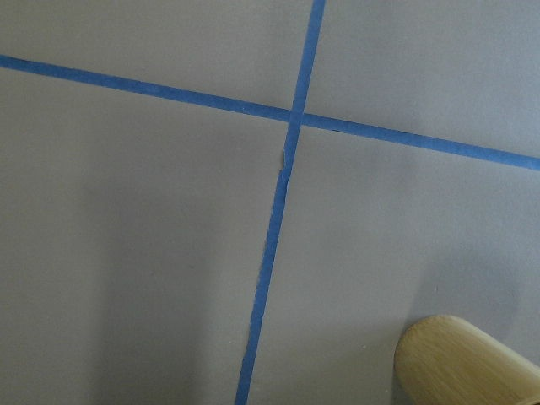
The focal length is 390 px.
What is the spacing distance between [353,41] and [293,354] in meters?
0.267

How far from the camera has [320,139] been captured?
1.062 feet

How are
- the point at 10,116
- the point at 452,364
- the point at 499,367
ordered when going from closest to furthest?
the point at 499,367, the point at 452,364, the point at 10,116

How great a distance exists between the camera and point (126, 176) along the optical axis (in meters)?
0.321

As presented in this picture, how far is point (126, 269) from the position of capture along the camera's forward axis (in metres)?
0.325

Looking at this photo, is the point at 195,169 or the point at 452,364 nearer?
the point at 452,364

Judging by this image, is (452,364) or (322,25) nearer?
(452,364)

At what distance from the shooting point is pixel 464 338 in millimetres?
284

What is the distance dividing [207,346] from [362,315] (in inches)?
5.25

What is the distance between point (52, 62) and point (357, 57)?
248 mm

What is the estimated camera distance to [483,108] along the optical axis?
32.6 centimetres

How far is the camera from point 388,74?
12.70 inches

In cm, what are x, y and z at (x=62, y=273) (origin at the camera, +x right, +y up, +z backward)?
(-17.3, -6.0, -32.4)

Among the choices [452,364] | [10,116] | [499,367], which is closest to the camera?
[499,367]

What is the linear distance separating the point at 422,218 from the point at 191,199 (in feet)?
0.638

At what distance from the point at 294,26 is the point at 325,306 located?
23.4 cm

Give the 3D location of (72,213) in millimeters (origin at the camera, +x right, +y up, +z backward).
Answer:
(-164, -10, -322)

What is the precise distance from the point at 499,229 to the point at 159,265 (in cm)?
28.9

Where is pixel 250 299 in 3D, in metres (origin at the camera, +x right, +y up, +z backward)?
(-0.018, -0.083, -0.329)

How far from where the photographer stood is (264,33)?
319mm

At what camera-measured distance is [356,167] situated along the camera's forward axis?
32.6 cm

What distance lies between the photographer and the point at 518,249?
0.332 meters

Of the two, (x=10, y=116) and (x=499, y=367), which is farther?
(x=10, y=116)
